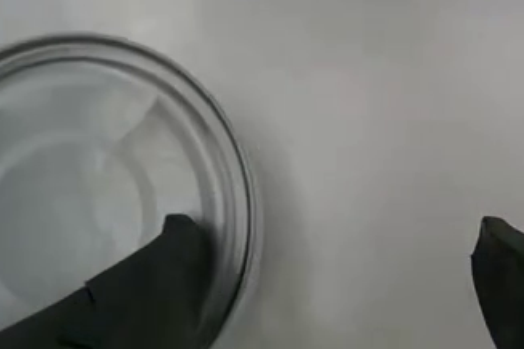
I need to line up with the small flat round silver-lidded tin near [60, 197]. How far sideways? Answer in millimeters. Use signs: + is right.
-67
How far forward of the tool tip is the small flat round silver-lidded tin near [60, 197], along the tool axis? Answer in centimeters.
1.9
